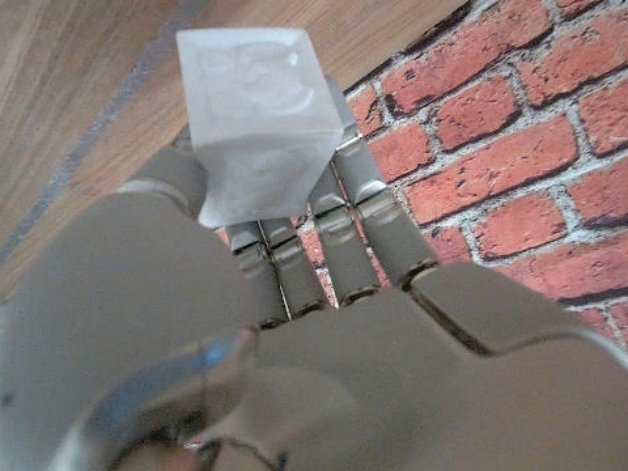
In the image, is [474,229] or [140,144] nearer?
[140,144]

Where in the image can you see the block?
(257, 121)

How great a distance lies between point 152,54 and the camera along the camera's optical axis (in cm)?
22.2

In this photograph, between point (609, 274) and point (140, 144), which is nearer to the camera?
point (140, 144)

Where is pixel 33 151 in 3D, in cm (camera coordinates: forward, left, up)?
(24.8, 26.6, 7.4)

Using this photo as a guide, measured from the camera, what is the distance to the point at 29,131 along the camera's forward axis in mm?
227

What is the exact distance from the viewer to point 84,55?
7.61 inches

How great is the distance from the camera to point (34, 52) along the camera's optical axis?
0.576 ft

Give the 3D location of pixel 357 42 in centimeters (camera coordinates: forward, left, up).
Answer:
(34.1, -4.7, 19.9)

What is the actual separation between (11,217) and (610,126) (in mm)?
696

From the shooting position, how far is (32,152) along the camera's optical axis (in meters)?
0.248

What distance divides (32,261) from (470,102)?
0.734 m

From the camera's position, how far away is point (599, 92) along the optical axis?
1.143 ft

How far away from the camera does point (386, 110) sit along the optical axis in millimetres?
420

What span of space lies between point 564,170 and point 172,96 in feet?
1.419

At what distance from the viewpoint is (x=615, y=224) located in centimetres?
35.6

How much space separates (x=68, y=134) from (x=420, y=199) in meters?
0.411
